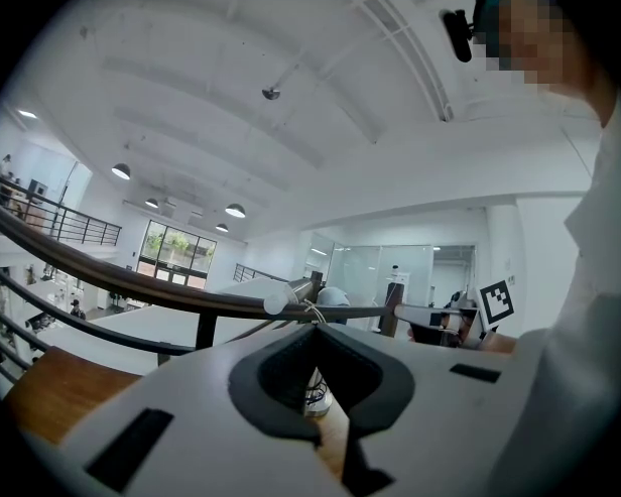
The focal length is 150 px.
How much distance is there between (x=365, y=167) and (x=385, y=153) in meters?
0.40

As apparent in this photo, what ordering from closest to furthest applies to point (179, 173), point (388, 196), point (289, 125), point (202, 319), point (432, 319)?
point (432, 319) < point (202, 319) < point (388, 196) < point (289, 125) < point (179, 173)

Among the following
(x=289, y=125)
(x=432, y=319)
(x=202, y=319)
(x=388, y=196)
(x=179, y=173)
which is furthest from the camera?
(x=179, y=173)

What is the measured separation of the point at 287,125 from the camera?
2511 millimetres

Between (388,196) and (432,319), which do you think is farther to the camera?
(388,196)

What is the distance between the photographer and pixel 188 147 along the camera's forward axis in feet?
10.13

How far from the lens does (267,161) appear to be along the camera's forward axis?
356.5 cm

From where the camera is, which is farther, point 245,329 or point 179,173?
point 179,173

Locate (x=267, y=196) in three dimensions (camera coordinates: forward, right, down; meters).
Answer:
(5.041, -1.489, -1.824)

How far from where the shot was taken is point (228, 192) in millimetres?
4909

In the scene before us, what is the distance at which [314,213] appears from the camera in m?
3.07

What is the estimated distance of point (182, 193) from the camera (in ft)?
17.02

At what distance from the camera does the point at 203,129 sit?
8.496 feet

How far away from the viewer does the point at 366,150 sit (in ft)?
7.82

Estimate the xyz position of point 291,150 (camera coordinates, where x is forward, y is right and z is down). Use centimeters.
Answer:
(302.1, -41.8, -216.3)

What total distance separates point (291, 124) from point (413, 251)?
12.383ft

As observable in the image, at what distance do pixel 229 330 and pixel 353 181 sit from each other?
303.4 cm

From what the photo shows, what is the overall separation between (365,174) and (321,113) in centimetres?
137.4

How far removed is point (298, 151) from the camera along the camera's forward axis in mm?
3088

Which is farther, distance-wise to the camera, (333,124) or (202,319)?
(333,124)

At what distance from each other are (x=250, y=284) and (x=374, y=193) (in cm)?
220.7

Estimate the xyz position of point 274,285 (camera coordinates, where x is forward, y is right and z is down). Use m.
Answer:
(2.182, -0.530, 0.552)

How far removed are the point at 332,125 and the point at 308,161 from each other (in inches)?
40.83
